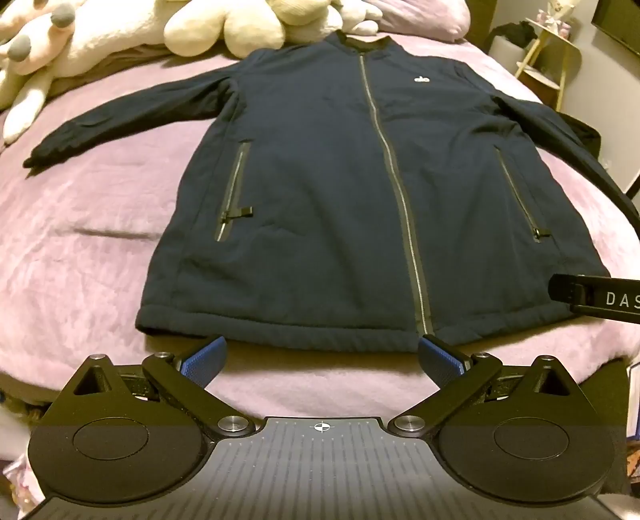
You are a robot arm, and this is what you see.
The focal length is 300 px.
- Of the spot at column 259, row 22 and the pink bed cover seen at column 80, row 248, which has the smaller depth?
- The nearer one is the pink bed cover seen at column 80, row 248.
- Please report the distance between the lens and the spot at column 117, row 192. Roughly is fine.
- It's 32 centimeters away.
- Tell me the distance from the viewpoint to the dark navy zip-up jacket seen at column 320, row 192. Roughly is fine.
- 33 centimeters from the camera.
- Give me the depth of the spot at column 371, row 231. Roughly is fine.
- It's 30 centimeters away.
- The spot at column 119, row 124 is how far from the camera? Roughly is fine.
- Looks like 38 centimeters.
